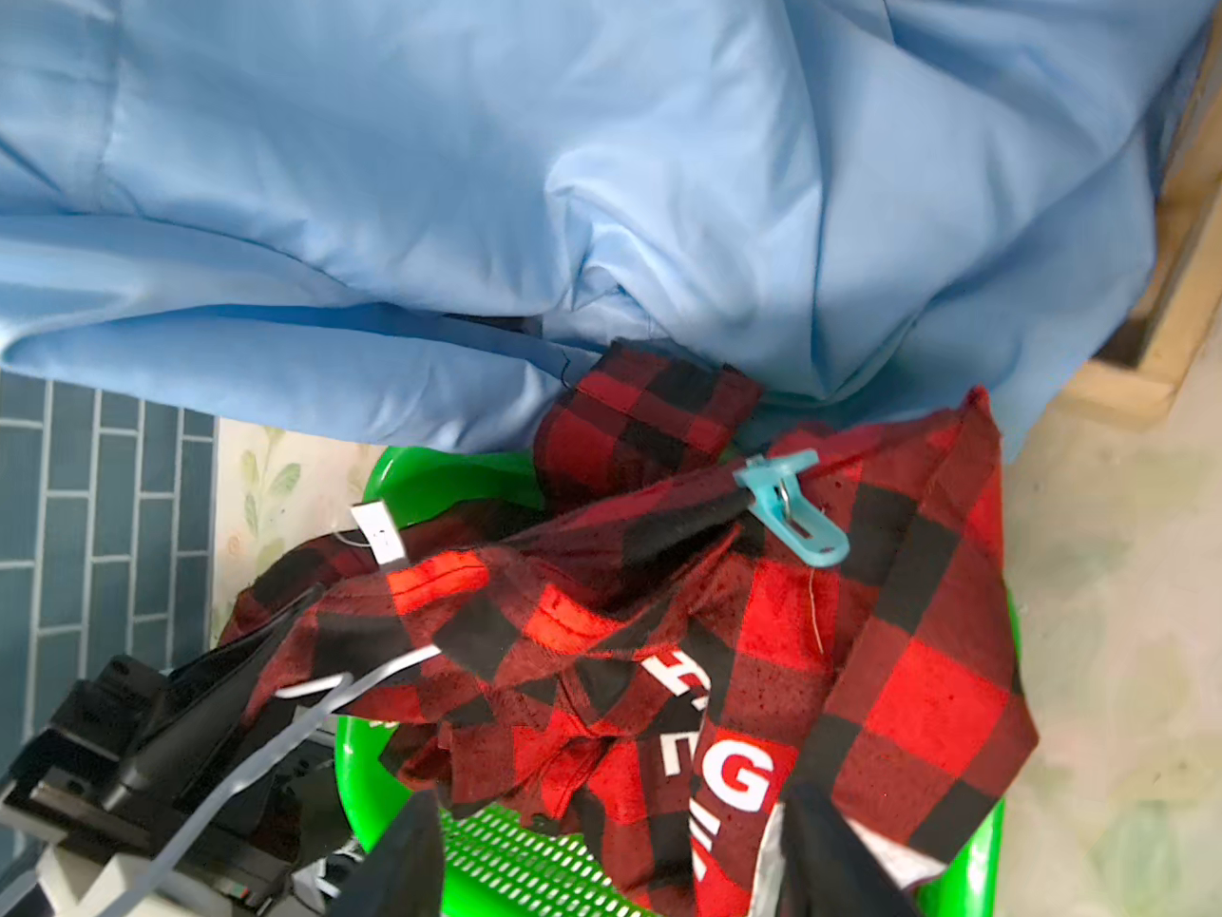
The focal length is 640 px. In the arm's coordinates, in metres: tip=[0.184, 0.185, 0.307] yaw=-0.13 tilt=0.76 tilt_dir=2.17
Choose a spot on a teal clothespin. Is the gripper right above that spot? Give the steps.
Teal clothespin: pixel (790, 515)
Where the gripper would land: (847, 620)
Gap right in the image ≈ -0.005 m
Gap up in the image ≈ 0.038 m
Image right, in the arm's axes = (cos(yaw), sin(yaw)) = (cos(-0.13), sin(-0.13)) = (0.992, -0.130)
Image up, in the arm's axes = (-sin(yaw), cos(yaw)) = (0.130, 0.992)
Move = gap right · image right + gap up · image up = -0.005 · (0.992, -0.130) + 0.038 · (0.130, 0.992) = (0.000, 0.038) m
Goal = tip + move = (0.184, 0.185) + (0.000, 0.038) = (0.184, 0.223) m
Distance to move = √(0.000² + 0.038²) = 0.038 m
Lined up (within 0.02 m)? 0.038 ≥ 0.02, so no
